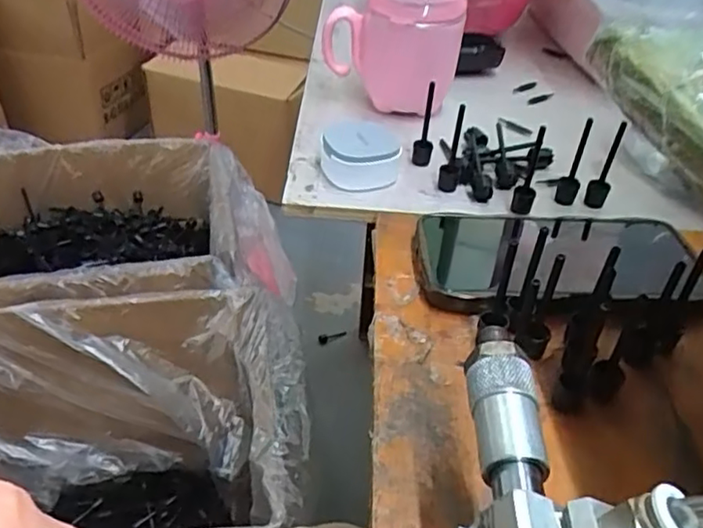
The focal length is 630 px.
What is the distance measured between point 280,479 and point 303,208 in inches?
10.00

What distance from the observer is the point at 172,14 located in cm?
95.0

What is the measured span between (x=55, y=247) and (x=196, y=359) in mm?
356

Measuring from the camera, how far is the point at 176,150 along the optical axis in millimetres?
1008

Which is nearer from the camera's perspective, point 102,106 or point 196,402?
point 196,402

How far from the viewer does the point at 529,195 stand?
422 mm

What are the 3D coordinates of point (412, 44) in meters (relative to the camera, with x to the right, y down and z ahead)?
(0.050, -0.177, 0.507)

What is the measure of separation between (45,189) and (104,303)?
0.40 metres

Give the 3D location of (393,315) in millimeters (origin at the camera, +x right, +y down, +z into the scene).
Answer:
(23, 28, 343)

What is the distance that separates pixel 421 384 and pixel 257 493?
333 mm

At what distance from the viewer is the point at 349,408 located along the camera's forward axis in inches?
45.49

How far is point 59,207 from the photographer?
101.7cm

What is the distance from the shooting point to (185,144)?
996mm

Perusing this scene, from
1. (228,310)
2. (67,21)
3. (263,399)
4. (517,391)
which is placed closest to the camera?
(517,391)

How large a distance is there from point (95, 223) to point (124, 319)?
0.29 metres

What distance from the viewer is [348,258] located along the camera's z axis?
1.43 m

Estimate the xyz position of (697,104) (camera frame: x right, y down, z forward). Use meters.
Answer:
(0.128, -0.059, 0.233)

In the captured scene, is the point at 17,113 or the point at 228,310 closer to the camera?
the point at 228,310

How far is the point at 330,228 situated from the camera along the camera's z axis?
1418mm

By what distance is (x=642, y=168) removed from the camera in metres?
0.49

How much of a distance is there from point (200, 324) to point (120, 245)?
0.865 feet

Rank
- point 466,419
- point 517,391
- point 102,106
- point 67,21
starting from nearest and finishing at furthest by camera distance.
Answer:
point 517,391 < point 466,419 < point 67,21 < point 102,106
